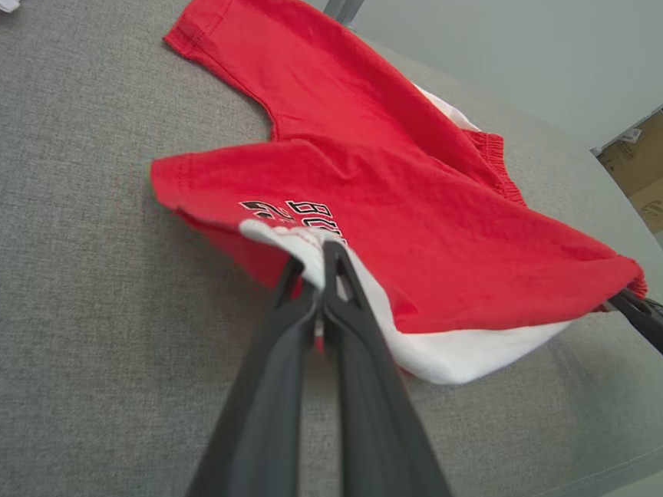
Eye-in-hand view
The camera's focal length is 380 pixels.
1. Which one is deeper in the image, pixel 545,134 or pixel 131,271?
Pixel 545,134
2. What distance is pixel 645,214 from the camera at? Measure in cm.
111.9 centimetres
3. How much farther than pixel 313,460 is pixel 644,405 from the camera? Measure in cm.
15.1 centimetres
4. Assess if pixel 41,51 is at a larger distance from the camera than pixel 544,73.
No
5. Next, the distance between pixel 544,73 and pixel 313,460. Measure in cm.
93.9 centimetres
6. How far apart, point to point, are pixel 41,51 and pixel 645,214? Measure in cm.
142.4 centimetres
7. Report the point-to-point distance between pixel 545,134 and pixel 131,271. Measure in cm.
56.1 centimetres
